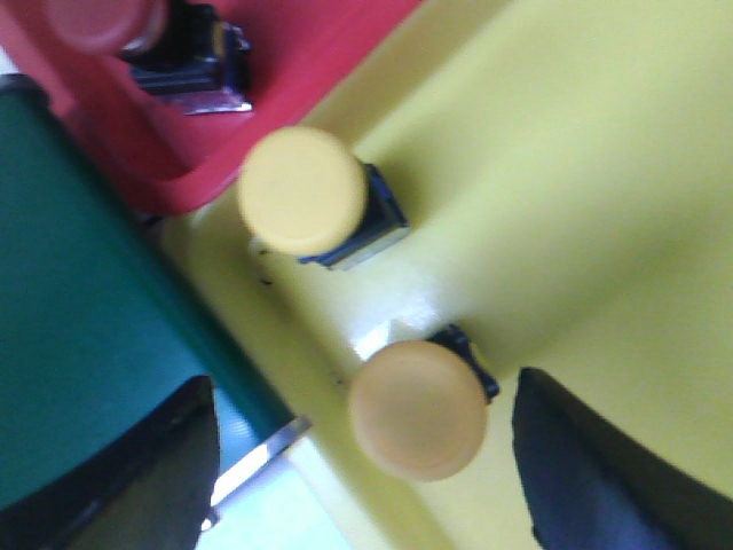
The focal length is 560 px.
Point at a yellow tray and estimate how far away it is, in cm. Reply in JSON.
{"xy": [548, 138], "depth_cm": 22.3}
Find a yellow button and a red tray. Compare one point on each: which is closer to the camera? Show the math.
Yellow button: pixel (301, 194), depth ≈ 16.3 cm
Red tray: pixel (168, 160), depth ≈ 24.9 cm
Depths: 16.3 < 24.9
Closer: yellow button
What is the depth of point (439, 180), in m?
0.232
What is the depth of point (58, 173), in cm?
19.2
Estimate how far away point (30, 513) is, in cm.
6.9
